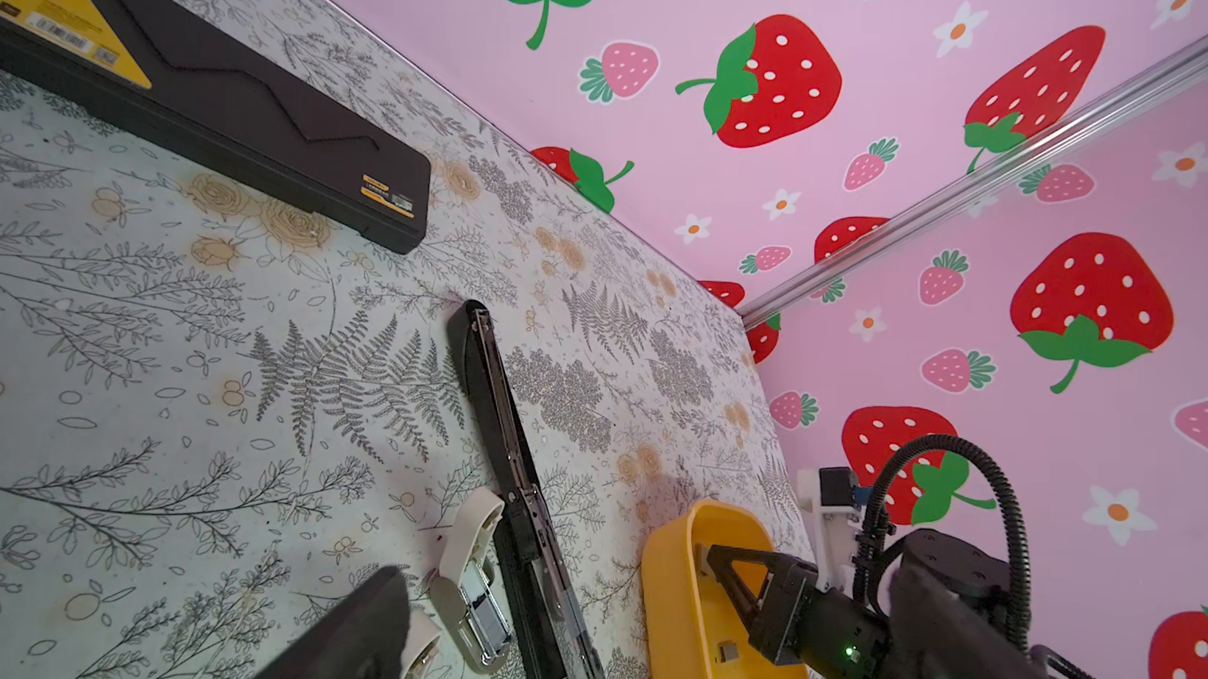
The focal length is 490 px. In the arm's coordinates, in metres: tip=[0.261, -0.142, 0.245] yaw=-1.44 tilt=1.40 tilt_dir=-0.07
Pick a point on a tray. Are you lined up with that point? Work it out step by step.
Tray: pixel (670, 611)
Spot straight below the gripper: below the picture
Offset right in the picture ≈ 0.261 m
Offset up in the picture ≈ 0.108 m
Picture right, in the arm's axes = (cos(yaw), sin(yaw)) = (cos(-1.44), sin(-1.44)) = (0.130, -0.991)
Picture up, in the arm's axes = (-sin(yaw), cos(yaw)) = (0.991, 0.130)
Move = offset right × picture right + offset up × picture up = 0.261 × (0.130, -0.991) + 0.108 × (0.991, 0.130) = (0.141, -0.245) m
Target = tip + move = (0.261, -0.142) + (0.141, -0.245) = (0.402, -0.387) m
Length of the move = √(0.141² + (-0.245)²) = 0.283 m
Lined up (within 0.02 m)? 0.283 ≥ 0.02, so no
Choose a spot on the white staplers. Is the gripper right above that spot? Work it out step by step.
White staplers: pixel (471, 582)
Spot straight below the gripper: below the picture
Offset right in the picture ≈ 0.090 m
Offset up in the picture ≈ 0.084 m
Picture right, in the arm's axes = (cos(yaw), sin(yaw)) = (cos(-1.44), sin(-1.44)) = (0.130, -0.991)
Picture up, in the arm's axes = (-sin(yaw), cos(yaw)) = (0.991, 0.130)
Move = offset right × picture right + offset up × picture up = 0.090 × (0.130, -0.991) + 0.084 × (0.991, 0.130) = (0.095, -0.078) m
Target = tip + move = (0.261, -0.142) + (0.095, -0.078) = (0.356, -0.220) m
Length of the move = √(0.095² + (-0.078)²) = 0.123 m
Lined up (within 0.02 m)? 0.123 ≥ 0.02, so no
